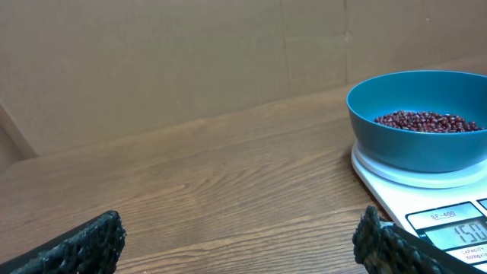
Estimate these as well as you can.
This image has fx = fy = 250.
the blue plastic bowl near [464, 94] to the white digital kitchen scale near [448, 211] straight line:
166 mm
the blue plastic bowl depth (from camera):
315 mm
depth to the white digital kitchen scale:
246 mm
